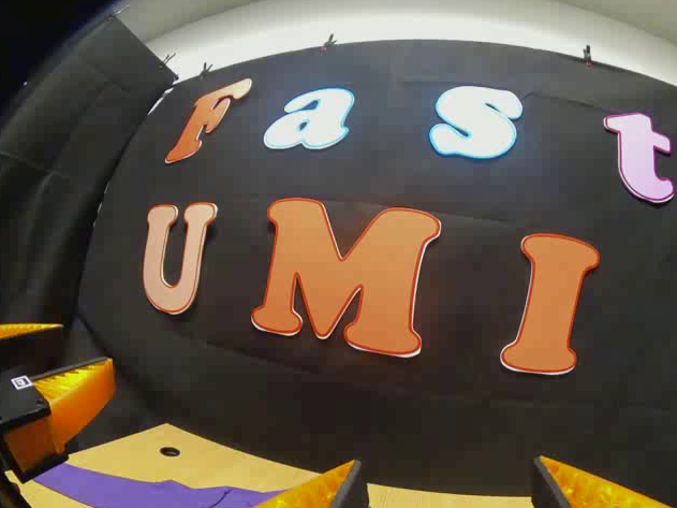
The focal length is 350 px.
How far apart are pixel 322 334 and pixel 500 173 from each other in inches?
19.91

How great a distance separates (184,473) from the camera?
57.4 centimetres

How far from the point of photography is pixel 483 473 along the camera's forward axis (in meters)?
0.566

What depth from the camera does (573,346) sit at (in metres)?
0.526

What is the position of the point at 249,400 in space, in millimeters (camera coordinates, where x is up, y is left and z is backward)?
(-368, 231, -731)

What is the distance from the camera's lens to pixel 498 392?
0.567m

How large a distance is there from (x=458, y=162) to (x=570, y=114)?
0.982 ft

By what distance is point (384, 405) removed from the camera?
636 mm

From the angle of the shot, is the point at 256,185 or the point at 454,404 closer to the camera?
the point at 454,404

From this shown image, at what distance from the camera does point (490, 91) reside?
64.7 cm

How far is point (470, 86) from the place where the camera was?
0.665 metres

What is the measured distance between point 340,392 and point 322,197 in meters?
0.458

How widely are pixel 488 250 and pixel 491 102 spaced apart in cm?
38.9

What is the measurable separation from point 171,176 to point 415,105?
65.2cm

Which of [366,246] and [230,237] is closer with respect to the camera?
[366,246]

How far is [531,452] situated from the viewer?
53.4 centimetres

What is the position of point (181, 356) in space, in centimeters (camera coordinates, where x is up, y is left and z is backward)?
(-26.1, 41.9, -78.6)

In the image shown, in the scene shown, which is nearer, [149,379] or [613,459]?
[613,459]

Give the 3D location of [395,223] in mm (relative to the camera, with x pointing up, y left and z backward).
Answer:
(66, -105, -648)

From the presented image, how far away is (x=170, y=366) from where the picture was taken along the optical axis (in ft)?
2.619

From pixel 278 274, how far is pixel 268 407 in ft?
1.131
